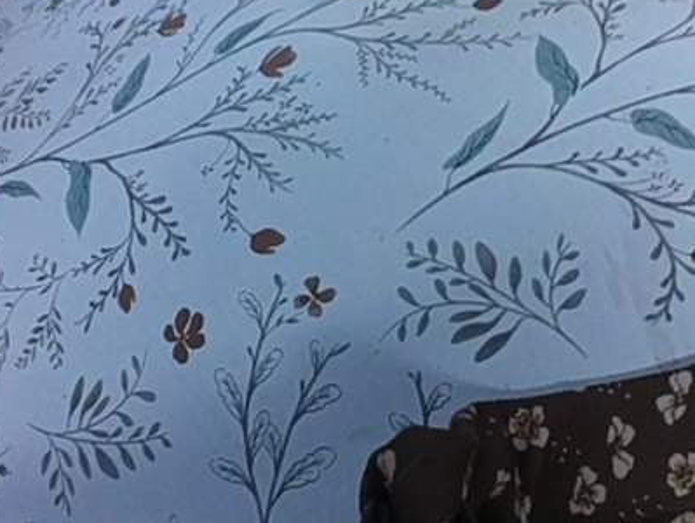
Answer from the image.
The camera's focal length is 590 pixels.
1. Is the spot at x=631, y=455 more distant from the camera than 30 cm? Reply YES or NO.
NO
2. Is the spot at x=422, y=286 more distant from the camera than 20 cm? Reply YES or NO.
NO
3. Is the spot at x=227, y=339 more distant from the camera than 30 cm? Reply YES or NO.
NO
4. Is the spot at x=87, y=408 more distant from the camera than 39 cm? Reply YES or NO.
NO
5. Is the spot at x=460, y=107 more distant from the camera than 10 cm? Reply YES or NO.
YES
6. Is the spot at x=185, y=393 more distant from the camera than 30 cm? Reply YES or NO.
NO
